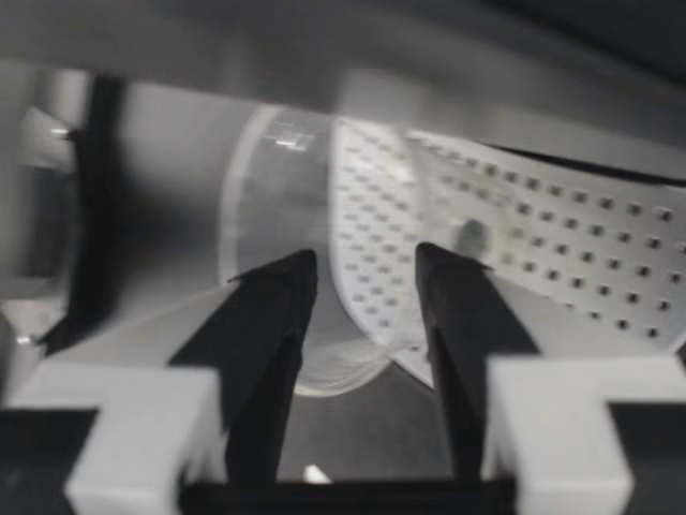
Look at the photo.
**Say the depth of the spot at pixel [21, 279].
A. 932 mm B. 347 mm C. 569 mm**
C.

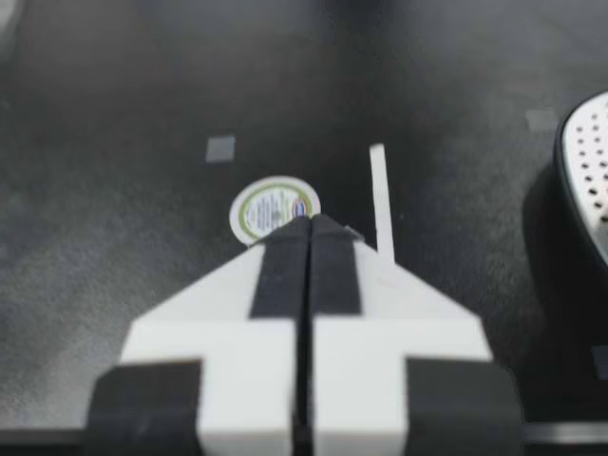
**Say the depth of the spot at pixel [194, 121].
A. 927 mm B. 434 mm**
B.

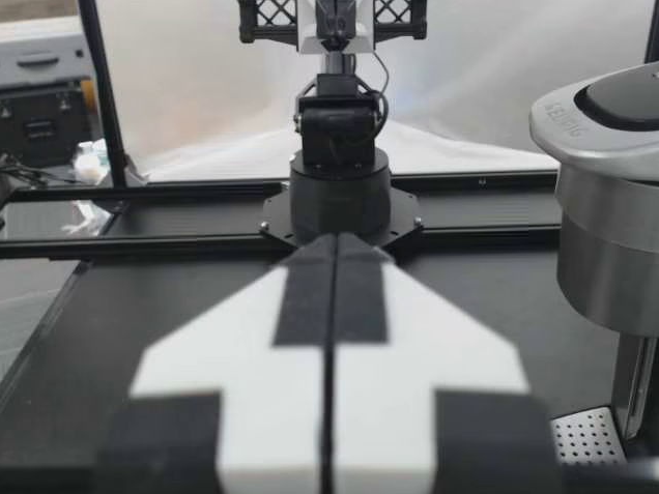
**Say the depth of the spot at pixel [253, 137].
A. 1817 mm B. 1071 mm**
B.

